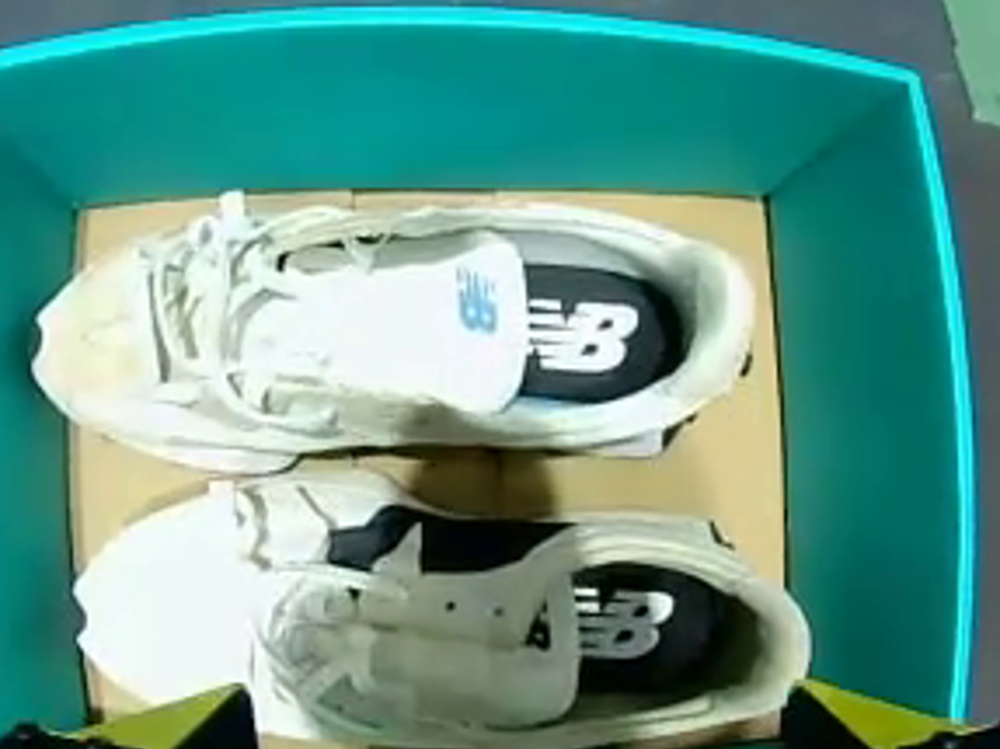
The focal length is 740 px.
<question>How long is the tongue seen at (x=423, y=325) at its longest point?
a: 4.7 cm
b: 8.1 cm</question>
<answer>b</answer>
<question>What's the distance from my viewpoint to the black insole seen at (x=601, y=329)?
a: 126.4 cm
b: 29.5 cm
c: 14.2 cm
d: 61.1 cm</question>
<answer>b</answer>
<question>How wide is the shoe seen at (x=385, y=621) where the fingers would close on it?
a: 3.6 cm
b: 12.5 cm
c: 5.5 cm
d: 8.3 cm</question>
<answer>d</answer>
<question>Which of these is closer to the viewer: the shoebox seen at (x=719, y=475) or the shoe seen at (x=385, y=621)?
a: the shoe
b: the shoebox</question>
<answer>a</answer>
